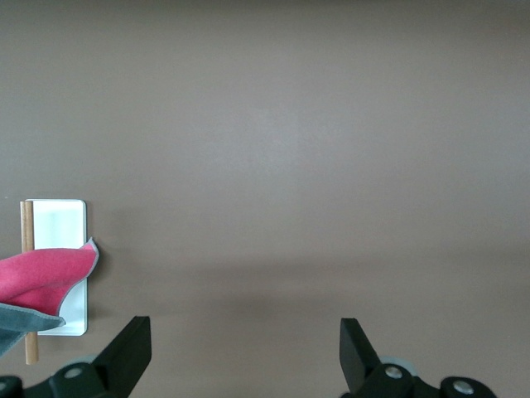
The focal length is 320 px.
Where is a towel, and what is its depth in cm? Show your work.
Location: (37, 278)
Opposite edges: (38, 250), (53, 327)
Apparent span = sqrt((53 - 38)^2 + (327 - 250)^2) = 78 px
True span: about 11.7 cm
Distance = focal length * true span / apparent span = 320 * 11.7 / 78 = 48.0 cm
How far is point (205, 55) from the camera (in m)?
0.543
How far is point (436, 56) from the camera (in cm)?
53.4
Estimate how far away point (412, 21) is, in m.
0.532
